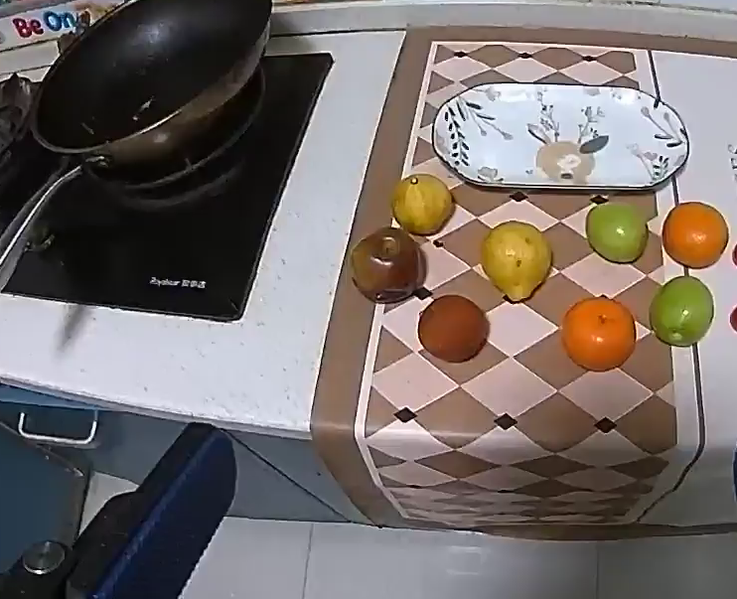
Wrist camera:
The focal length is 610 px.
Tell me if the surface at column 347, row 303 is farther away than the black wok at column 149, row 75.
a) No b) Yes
a
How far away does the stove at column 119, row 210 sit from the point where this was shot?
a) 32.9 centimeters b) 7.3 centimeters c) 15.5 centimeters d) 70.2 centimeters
d
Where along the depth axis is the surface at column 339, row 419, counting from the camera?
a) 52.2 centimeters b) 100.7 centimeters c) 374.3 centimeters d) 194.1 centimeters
a
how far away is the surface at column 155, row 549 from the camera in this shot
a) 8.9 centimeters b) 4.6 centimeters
a
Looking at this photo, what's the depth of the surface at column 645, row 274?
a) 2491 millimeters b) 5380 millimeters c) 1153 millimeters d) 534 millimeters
d
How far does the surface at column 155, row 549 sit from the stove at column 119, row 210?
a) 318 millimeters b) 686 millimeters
b
